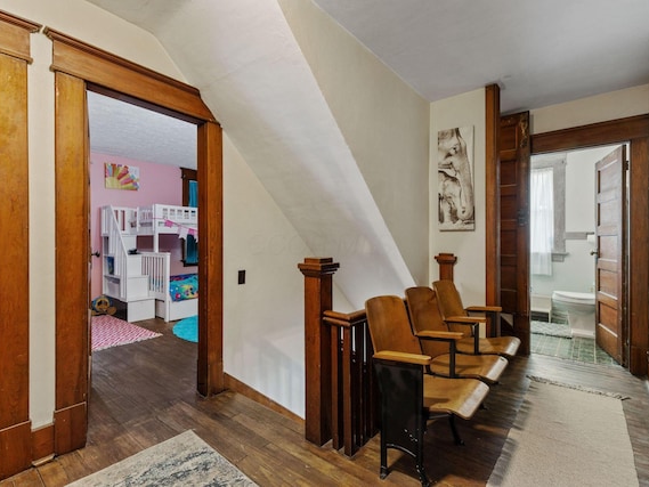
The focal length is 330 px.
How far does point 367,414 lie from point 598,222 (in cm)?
358

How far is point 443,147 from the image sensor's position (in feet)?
10.6

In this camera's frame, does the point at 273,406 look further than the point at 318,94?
Yes

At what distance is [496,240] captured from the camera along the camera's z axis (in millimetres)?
3024

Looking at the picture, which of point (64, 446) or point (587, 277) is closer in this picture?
point (64, 446)

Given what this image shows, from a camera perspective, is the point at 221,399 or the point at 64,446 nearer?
the point at 64,446

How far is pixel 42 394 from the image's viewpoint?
1665 millimetres

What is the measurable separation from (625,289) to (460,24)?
112 inches

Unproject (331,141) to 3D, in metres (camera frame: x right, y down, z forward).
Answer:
(0.04, -0.66, 2.17)

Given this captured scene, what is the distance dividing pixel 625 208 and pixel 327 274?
10.1ft

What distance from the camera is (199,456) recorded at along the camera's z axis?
68.9 inches

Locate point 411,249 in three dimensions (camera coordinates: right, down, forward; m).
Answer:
(0.79, 0.05, 3.06)

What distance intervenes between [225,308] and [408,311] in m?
1.35

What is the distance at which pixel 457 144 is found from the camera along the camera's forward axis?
3.14m

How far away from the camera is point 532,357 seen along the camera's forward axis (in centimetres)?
346

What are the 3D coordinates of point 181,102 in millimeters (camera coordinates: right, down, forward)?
(-960, -951, 2238)

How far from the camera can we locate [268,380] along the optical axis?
2.97 meters

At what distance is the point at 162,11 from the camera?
74.3 inches

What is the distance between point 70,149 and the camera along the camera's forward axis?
68.1 inches

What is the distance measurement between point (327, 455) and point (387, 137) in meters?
2.17

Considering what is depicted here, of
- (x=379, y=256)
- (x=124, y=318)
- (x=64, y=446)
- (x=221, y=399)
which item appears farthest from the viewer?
(x=124, y=318)

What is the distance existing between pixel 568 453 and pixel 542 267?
13.5 ft

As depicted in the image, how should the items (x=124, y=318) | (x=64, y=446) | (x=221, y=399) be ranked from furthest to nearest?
(x=124, y=318) → (x=221, y=399) → (x=64, y=446)
